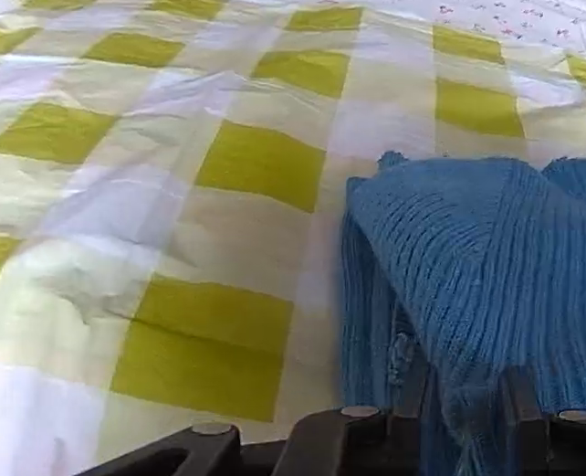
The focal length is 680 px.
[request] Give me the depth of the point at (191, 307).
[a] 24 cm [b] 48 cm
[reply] a
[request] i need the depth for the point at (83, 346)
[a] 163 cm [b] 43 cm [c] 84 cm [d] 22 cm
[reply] d
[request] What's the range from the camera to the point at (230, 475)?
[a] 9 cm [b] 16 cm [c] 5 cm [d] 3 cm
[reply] a
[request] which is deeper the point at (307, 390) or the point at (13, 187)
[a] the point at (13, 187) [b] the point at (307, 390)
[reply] a
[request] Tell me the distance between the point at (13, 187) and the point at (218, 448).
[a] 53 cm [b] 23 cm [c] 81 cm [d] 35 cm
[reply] b
